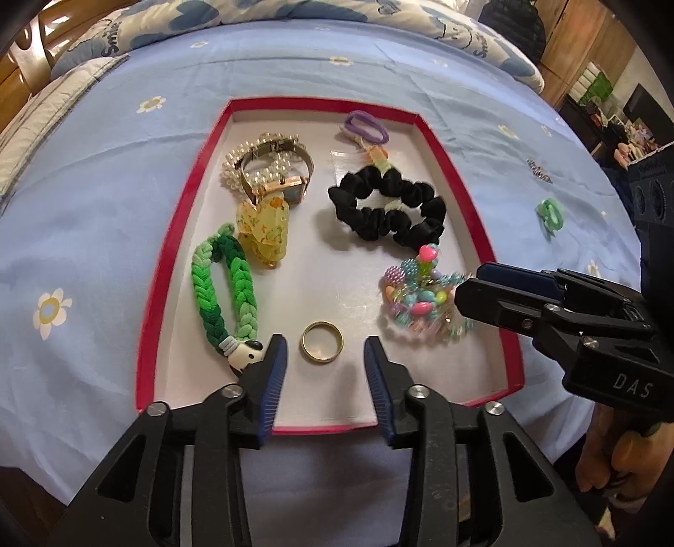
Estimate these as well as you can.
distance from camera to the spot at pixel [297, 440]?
11.3 cm

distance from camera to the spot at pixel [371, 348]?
10.9 cm

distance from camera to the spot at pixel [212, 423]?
6.2 cm

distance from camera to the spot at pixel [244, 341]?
12.5 cm

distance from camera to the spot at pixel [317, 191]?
19.4 cm

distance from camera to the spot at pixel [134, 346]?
12.2 cm

